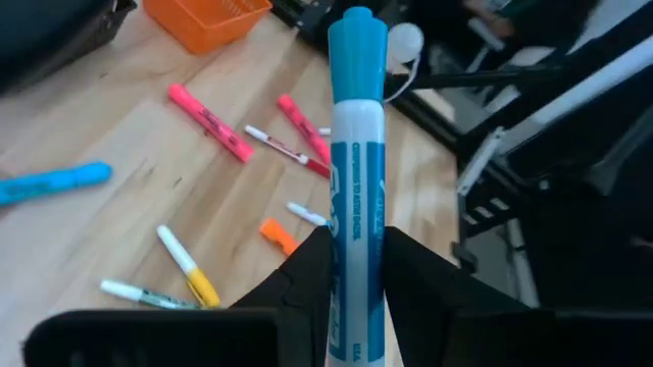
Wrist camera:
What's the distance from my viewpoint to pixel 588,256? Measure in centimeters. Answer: 196.9 centimeters.
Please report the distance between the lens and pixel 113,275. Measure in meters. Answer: 0.266 meters.
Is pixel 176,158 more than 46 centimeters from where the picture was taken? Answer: No.
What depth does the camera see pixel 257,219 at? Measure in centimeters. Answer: 36.6 centimeters.
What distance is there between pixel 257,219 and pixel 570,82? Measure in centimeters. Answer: 55.6 centimeters.
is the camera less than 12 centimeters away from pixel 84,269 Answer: No.
